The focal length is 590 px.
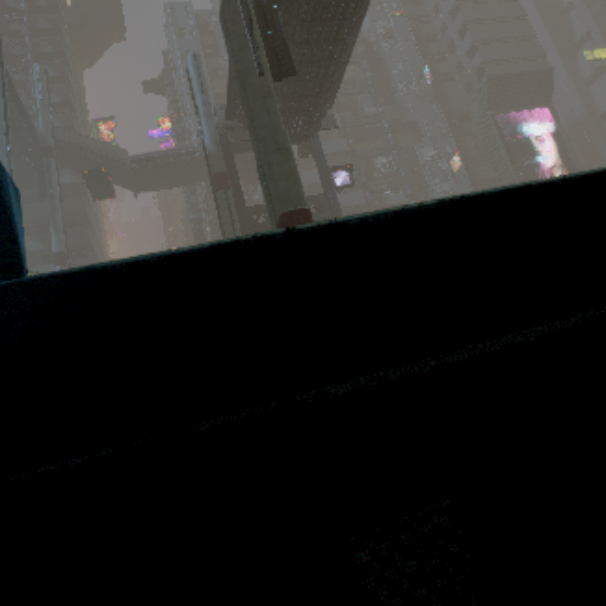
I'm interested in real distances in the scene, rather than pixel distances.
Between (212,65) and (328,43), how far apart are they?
44.5 m

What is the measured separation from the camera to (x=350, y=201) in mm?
57721

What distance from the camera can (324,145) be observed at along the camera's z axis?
193 feet

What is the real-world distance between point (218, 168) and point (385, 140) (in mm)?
38518

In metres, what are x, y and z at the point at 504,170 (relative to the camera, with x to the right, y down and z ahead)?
(23.04, -15.30, 64.37)

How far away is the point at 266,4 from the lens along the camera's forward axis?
17.9 meters

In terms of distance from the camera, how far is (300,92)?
25759mm

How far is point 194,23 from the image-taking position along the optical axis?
6185 cm

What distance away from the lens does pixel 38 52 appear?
2318 inches

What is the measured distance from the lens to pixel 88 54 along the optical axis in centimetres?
7105

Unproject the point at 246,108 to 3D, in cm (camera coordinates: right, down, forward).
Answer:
(-173, -606, 1776)

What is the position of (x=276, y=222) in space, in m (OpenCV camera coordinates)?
(-0.72, -2.39, 16.78)

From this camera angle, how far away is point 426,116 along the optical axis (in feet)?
214

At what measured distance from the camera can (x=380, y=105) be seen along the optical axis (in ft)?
203

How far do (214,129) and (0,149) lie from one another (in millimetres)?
10720

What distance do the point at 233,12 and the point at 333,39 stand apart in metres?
6.99
